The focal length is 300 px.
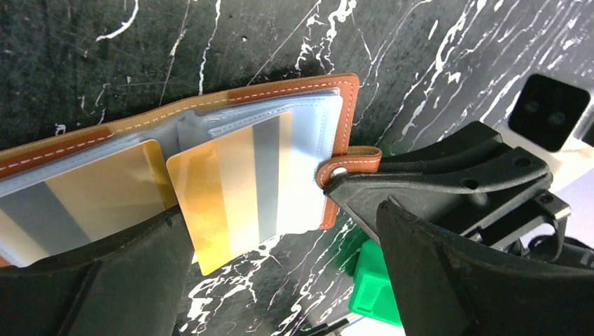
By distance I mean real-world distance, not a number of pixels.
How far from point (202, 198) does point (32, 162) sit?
0.190 feet

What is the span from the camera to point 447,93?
0.223 metres

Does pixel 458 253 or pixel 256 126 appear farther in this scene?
pixel 256 126

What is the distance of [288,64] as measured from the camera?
129 millimetres

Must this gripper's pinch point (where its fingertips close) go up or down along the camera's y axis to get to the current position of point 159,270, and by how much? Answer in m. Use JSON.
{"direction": "down", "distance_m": 0.018}

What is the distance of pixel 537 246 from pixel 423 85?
143 millimetres

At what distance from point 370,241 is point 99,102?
30.1 centimetres

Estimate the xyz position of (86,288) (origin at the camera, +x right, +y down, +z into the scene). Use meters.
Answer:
(-0.047, 0.027, 0.069)

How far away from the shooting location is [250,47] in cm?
11.5

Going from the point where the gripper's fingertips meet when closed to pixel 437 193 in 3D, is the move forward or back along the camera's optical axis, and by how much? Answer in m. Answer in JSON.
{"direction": "forward", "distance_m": 0.022}

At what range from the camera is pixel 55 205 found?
10.2cm

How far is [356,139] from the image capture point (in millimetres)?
196

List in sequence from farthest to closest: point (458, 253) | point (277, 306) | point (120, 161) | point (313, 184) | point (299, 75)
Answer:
1. point (277, 306)
2. point (313, 184)
3. point (299, 75)
4. point (120, 161)
5. point (458, 253)

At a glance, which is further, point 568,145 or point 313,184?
point 568,145

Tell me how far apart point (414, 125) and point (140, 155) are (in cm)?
19.1

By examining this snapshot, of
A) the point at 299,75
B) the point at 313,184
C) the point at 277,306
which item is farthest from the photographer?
the point at 277,306

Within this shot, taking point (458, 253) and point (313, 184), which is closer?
point (458, 253)

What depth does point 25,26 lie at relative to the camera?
0.252ft

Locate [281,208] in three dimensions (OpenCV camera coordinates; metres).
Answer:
(-0.005, 0.021, 0.165)

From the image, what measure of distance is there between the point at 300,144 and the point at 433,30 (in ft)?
0.344

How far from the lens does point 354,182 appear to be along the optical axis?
0.157m

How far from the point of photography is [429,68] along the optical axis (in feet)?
0.622

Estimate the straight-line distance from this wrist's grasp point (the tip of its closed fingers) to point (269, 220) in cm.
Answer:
2.2

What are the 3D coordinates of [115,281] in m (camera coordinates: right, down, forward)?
(-0.047, 0.029, 0.080)

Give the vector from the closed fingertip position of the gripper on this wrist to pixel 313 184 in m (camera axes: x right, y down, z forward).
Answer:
(0.014, -0.011, 0.012)

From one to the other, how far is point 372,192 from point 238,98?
8.8 centimetres

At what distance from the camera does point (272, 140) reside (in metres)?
0.128
